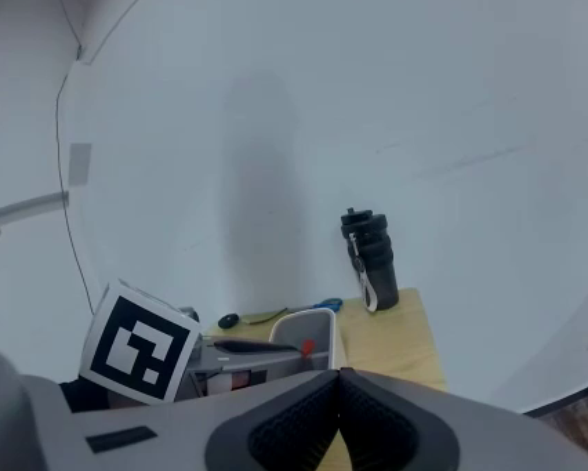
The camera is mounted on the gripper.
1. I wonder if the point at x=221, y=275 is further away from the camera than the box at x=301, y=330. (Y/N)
Y
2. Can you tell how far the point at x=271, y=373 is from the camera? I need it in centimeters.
around 16.9 centimeters
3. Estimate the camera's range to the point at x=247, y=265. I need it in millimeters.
around 546 millimeters
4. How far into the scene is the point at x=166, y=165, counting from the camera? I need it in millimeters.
around 586 millimeters
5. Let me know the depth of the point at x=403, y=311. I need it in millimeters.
around 331 millimeters
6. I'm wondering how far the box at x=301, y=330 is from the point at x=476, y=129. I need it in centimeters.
around 48.3 centimeters
